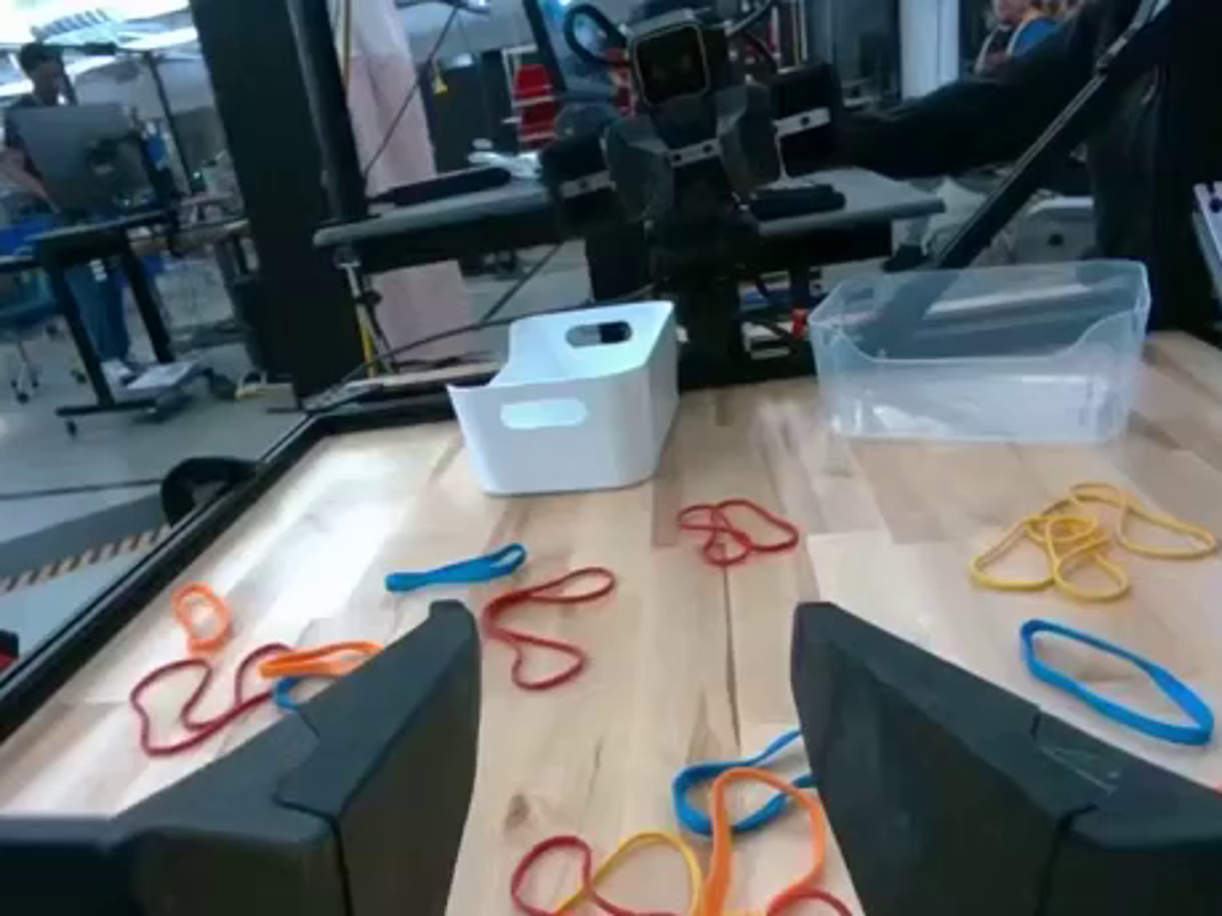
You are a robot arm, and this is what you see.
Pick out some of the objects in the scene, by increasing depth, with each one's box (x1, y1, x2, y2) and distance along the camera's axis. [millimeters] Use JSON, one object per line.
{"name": "blue rubber band", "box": [1020, 620, 1214, 746], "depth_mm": 311}
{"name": "red rubber band", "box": [482, 567, 618, 692], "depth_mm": 468}
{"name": "red rubber band", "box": [679, 498, 801, 567], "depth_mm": 482}
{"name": "blue rubber band", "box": [383, 543, 527, 594], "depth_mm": 502}
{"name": "orange rubber band", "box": [170, 583, 232, 655], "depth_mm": 539}
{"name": "white plastic basket", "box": [450, 301, 679, 495], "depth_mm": 551}
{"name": "clear plastic bin", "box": [809, 261, 1150, 442], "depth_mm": 677}
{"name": "computer monitor", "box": [5, 104, 154, 216], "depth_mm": 3880}

